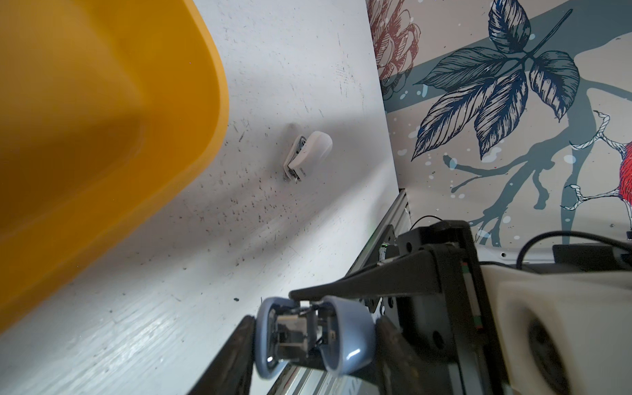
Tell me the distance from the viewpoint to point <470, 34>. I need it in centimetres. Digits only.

51.3

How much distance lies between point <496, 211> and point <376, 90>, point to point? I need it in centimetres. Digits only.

42.2

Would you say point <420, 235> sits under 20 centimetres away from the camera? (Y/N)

Y

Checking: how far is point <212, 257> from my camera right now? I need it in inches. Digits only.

6.8

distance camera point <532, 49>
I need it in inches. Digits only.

18.4

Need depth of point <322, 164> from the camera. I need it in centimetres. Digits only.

31.8

